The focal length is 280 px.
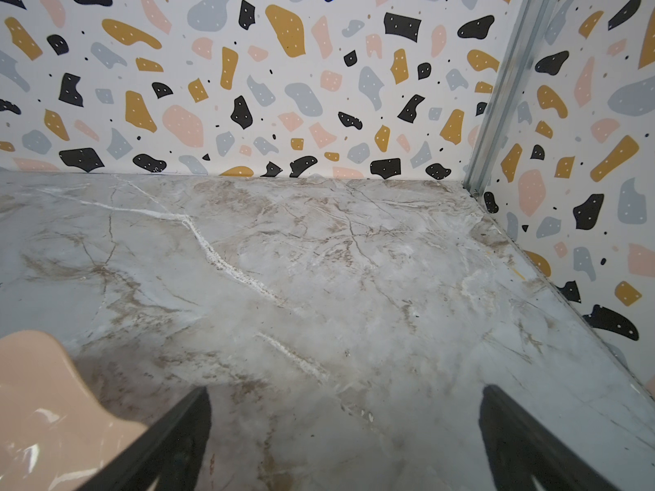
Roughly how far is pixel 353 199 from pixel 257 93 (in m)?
0.209

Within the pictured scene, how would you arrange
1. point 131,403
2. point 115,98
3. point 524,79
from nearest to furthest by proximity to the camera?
point 131,403, point 524,79, point 115,98

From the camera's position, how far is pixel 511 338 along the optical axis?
0.230m

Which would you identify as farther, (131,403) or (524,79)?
(524,79)

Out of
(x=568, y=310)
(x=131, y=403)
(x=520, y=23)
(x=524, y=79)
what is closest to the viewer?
(x=131, y=403)

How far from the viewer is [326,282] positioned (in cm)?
27.7

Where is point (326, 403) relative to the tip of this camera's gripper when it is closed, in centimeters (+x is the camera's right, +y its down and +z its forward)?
(-0.6, 5.3, 9.7)

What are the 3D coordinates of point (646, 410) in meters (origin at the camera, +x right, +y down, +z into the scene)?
(0.234, 0.113, 0.186)

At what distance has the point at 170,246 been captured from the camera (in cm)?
31.4

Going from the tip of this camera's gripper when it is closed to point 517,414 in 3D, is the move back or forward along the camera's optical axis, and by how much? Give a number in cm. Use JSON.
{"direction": "back", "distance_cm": 2.1}

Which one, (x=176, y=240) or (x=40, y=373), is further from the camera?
(x=176, y=240)

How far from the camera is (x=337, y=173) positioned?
49.4 centimetres

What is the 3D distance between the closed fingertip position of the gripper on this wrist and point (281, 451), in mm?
108

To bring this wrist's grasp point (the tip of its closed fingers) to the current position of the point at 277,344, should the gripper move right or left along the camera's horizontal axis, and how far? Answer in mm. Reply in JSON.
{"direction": "left", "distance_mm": 45}

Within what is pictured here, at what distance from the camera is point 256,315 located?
9.72 inches

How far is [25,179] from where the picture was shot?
41.4 centimetres

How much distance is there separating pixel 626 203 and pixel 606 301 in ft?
0.327

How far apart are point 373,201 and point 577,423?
30.5 centimetres

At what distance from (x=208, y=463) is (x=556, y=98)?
20.06 inches

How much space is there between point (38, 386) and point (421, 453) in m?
0.209

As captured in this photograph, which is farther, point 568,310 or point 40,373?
point 568,310

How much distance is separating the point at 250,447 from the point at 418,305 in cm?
17.0

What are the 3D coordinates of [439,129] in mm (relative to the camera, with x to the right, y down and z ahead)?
(191, -185, 454)

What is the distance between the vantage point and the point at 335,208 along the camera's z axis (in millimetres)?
386

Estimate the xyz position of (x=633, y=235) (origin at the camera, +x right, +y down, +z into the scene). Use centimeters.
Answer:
(31.0, -1.0, 25.7)

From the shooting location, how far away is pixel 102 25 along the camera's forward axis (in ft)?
1.228

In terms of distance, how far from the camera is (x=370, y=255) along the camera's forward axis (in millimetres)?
311
